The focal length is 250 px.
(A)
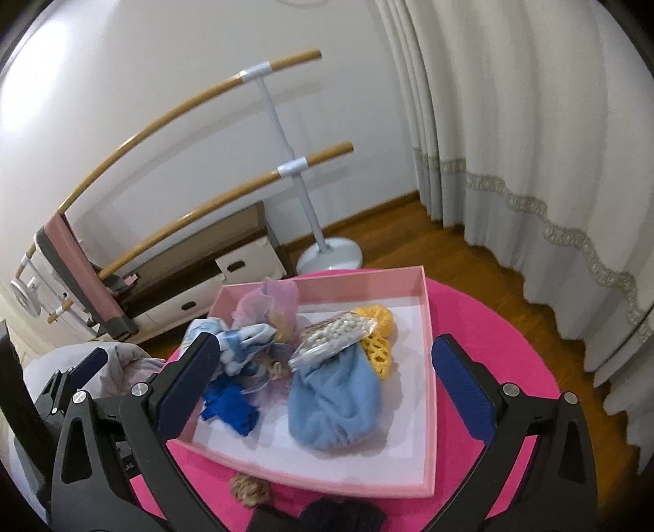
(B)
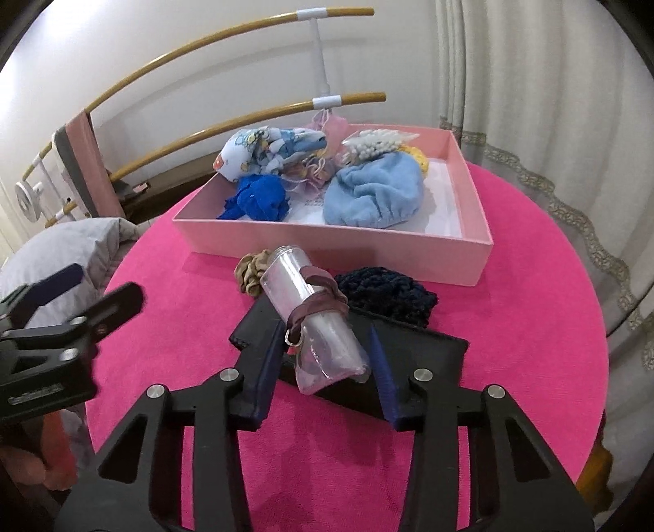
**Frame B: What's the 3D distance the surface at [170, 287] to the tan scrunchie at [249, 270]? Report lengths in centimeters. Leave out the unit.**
11.3

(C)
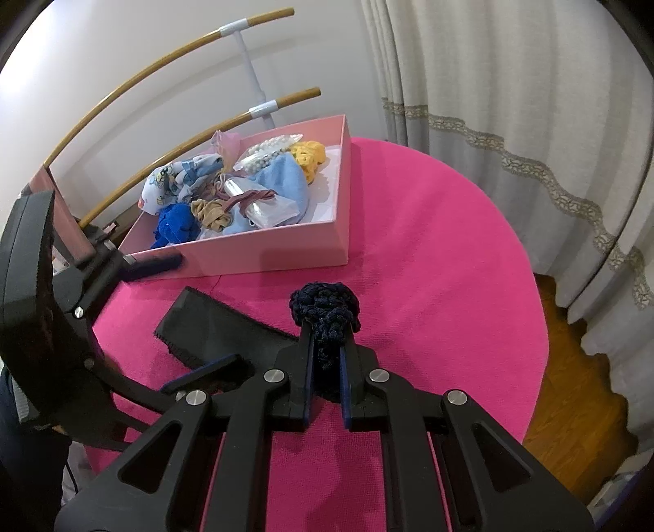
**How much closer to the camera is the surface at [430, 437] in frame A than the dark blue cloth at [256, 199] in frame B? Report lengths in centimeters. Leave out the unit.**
7.5

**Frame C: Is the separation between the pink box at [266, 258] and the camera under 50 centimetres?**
Yes.

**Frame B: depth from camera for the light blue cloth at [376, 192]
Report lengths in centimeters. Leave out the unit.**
22.1

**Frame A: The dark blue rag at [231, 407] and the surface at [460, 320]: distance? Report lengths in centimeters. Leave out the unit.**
27.7

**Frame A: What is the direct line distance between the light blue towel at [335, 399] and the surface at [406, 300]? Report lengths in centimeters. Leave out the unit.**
15.9

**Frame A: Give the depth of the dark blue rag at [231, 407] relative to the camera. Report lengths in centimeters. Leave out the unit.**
22.4

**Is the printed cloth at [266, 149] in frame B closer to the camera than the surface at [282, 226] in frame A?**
Yes.

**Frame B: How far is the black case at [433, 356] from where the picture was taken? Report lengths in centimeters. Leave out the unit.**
12.0

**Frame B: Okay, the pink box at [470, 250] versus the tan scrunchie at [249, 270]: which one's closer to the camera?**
pink box

